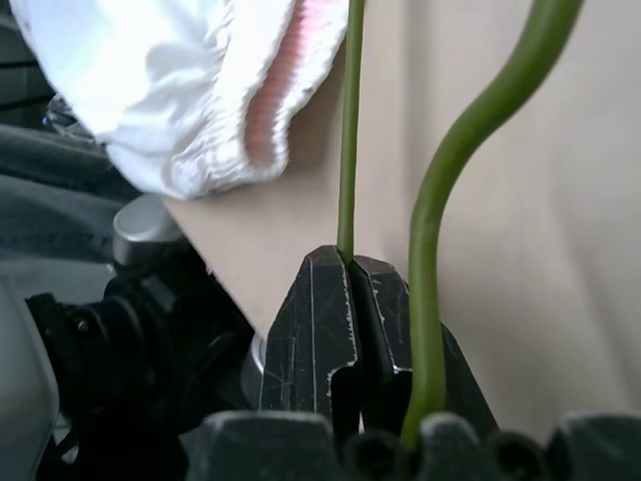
- What's the distance from my viewpoint to the waistband at [276, 110]?
- approximately 5.1 inches
- Roughly how far is the waistband at [276, 110] from the surface at [237, 452] in the actual scene?
- approximately 4.2 inches
- Say which is more distant from the camera: the surface at [346, 166] or the surface at [237, 452].
- the surface at [346, 166]
- How far does the camera sit from the surface at [491, 32]?
- approximately 4.0 inches
- Which lies at the greater depth: the surface at [623, 351] or the surface at [457, 362]?
- the surface at [623, 351]
